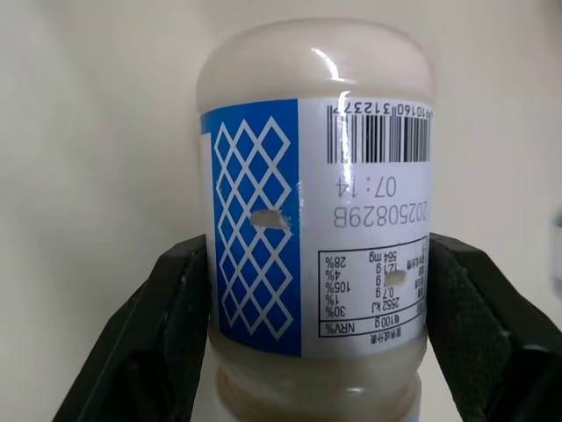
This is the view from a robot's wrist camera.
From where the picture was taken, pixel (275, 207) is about 6.7 centimeters away.
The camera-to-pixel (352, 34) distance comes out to 6.7 centimeters.
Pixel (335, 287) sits 6.7 centimeters from the camera.
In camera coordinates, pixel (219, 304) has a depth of 7.8 centimeters.
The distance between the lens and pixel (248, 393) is 7.5 centimeters.
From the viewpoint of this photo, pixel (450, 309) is 7.3 centimeters away.
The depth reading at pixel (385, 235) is 6.8 centimeters.
